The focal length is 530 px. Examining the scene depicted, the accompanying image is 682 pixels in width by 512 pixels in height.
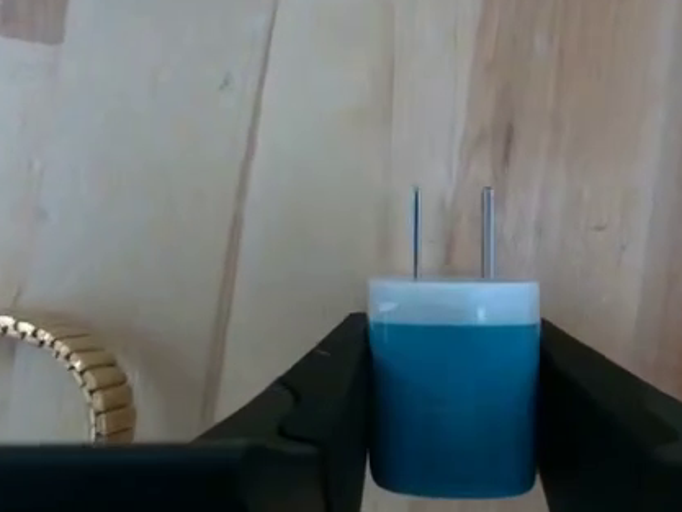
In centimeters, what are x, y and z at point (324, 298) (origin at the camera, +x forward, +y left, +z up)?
(11.6, 0.3, -0.9)

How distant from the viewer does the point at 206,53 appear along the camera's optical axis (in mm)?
117

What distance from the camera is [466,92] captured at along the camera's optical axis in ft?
0.37

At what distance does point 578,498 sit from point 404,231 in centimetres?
6.1

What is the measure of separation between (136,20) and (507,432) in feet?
0.37

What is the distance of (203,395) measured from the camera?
0.12 metres

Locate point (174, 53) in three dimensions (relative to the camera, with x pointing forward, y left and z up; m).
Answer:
(0.118, 0.036, 0.044)

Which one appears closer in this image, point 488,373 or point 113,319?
point 488,373

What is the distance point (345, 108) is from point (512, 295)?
5.7 cm

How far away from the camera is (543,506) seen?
11.2 centimetres

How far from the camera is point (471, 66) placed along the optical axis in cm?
11.3

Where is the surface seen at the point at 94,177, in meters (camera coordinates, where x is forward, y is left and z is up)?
(0.119, 0.053, 0.017)

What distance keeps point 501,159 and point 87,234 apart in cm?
9.1

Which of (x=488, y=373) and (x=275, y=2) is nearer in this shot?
(x=488, y=373)

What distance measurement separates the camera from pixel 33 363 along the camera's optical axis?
0.395ft

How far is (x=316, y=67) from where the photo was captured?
115mm

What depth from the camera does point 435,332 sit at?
0.08 m

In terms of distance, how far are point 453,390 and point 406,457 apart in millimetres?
14

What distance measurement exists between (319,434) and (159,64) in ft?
0.30

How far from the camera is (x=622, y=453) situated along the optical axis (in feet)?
0.20

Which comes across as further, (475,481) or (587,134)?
(587,134)
